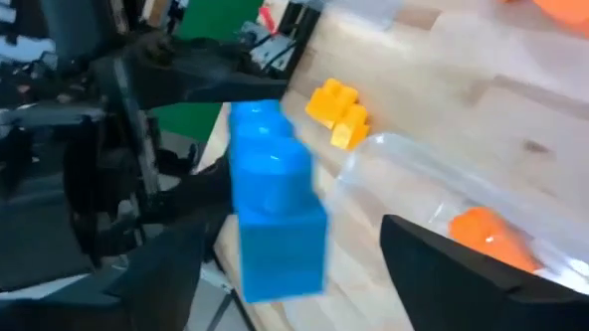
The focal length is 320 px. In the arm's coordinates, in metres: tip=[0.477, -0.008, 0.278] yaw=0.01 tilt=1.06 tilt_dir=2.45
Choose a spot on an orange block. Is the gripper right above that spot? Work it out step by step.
Orange block: pixel (480, 230)
Where the gripper would land: (308, 231)
Gap right in the image ~ -0.033 m, after correcting for the viewing angle (in raw pixels, the point is right of the landing spot)
Gap up in the image ~ 0.012 m
Image right, in the arm's axes = (cos(yaw), sin(yaw)) = (cos(0.01), sin(0.01)) = (1.000, 0.010)
Image up, in the arm's axes = (-sin(yaw), cos(yaw)) = (-0.010, 1.000)
Move = gap right * image right + gap up * image up = -0.033 * (1.000, 0.010) + 0.012 * (-0.010, 1.000) = (-0.033, 0.012) m
Target = tip + move = (0.477, -0.008) + (-0.033, 0.012) = (0.444, 0.004) m
Length of the move = sqrt((-0.033)**2 + 0.012**2) = 0.035 m
Lined up (within 0.02 m)? 0.035 >= 0.02, so no
